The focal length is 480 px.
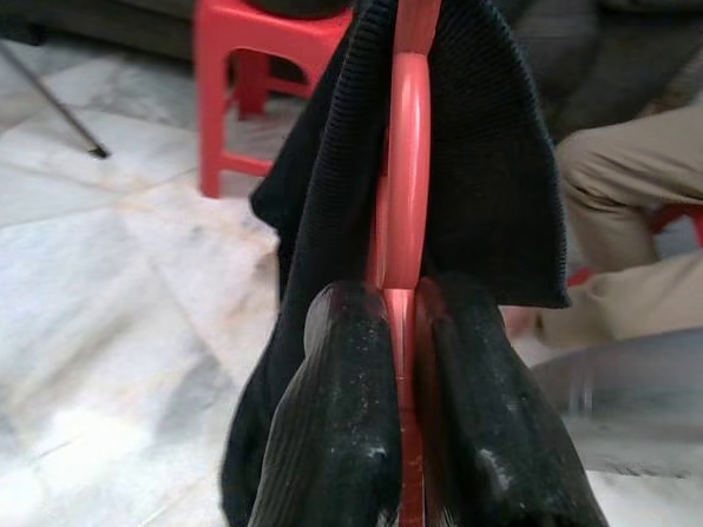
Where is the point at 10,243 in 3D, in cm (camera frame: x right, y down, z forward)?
(-68.2, -4.0, 96.6)

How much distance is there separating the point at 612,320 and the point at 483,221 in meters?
0.639

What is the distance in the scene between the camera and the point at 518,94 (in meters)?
0.098

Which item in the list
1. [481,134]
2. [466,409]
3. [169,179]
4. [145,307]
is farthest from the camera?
[169,179]

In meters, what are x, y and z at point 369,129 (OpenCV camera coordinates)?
(0.004, -0.030, 0.108)

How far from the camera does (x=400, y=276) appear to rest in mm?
95

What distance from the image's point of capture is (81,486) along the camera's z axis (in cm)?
73.9

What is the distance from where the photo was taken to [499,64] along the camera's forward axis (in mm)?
96

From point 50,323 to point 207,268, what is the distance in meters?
0.295

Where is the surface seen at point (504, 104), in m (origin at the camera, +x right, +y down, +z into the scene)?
(0.032, -0.034, 0.100)

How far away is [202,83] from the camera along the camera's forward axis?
92.0cm

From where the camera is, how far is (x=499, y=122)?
0.339ft

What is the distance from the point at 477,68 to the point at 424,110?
0.60 inches

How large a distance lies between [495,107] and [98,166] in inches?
46.94

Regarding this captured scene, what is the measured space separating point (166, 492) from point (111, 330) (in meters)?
0.313

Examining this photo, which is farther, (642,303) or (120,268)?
(120,268)

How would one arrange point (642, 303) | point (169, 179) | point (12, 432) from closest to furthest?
point (642, 303)
point (12, 432)
point (169, 179)

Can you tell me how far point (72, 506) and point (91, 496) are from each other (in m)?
0.026

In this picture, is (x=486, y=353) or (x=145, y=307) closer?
(x=486, y=353)

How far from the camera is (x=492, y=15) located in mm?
91

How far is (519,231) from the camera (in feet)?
0.387

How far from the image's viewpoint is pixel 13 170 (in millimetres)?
1072

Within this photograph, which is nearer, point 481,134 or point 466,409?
point 466,409
